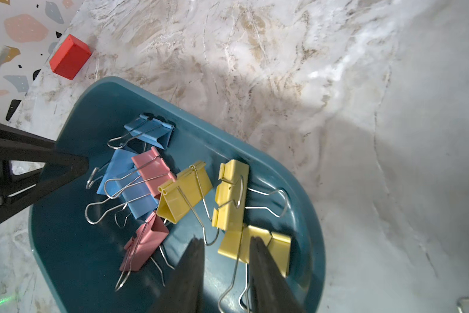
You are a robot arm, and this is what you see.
Input: If this image were split down the middle into two tiles, which tile would hold the pink clip at (156,167), right or left? Return JSON.
Output: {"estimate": "left"}
Input: One statement says the pink clip at (156,167) is right of the image centre; another says it is left. Which should be rejected, the second or the first? Return JSON.
Output: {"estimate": "the first"}
